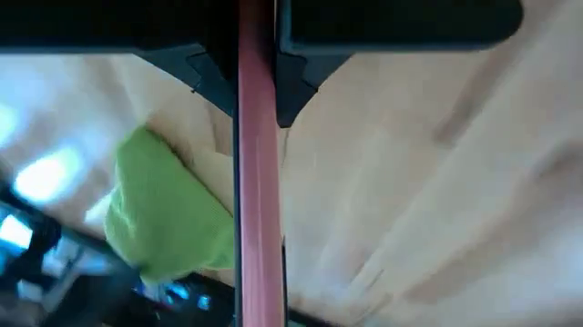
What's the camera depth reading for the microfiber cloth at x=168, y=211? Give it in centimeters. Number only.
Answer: 25.3
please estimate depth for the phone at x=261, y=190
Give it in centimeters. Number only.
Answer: 6.7
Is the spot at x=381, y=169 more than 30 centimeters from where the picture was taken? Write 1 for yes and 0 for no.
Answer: 0
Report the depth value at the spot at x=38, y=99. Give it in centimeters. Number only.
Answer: 24.7
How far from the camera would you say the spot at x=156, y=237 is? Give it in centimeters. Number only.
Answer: 26.1
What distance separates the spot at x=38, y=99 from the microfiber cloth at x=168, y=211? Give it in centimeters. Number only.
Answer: 14.5
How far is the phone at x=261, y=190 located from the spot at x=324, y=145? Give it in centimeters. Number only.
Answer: 13.0
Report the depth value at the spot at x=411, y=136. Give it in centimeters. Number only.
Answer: 16.9
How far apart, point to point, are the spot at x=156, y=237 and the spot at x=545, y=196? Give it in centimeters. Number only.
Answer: 28.8
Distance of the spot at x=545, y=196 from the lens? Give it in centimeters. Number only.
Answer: 17.4
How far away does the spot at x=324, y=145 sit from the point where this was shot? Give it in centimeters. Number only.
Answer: 19.3
